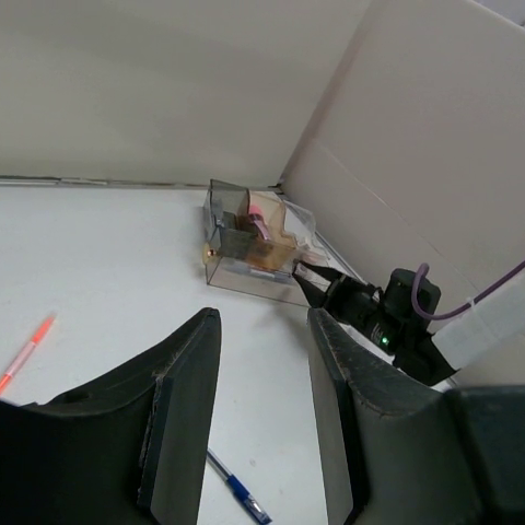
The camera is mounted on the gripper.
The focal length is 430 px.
Prompt: Rotating the image by a full turn, which half holds the red pen @ column 30, row 347, left or right?
Response: Left

Prompt: To slide the red pen @ column 30, row 347 away from the centre of the photo, which side of it should you push on, left or right?
Response: Right

